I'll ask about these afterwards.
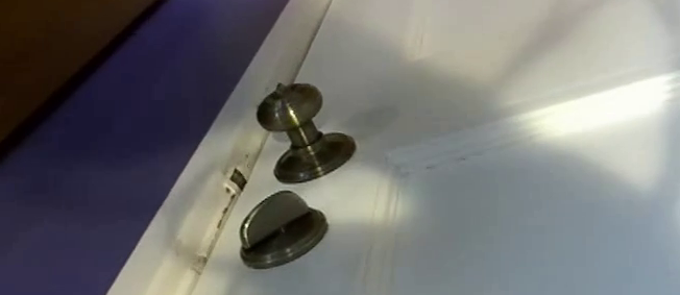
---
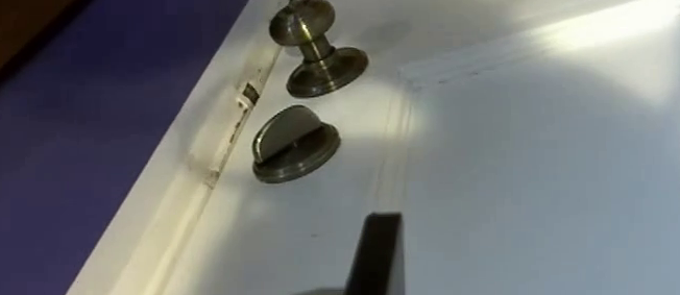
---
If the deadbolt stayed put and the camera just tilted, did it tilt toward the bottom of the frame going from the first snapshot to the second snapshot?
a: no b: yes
b
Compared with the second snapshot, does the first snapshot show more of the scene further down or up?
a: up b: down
a
